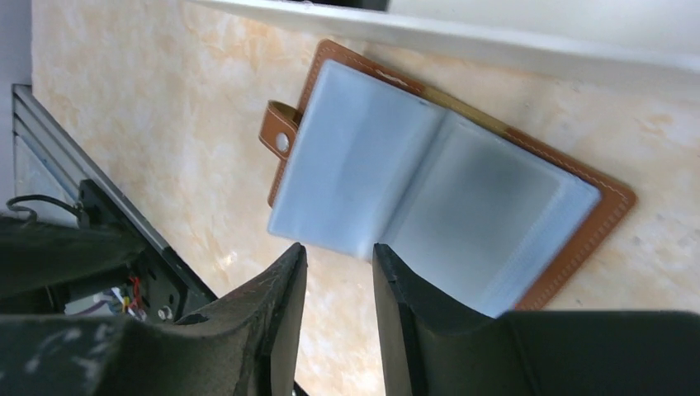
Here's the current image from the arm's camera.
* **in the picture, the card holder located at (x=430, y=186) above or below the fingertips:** above
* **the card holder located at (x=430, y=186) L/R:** right
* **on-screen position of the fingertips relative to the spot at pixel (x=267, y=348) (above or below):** above
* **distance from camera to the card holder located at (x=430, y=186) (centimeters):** 17
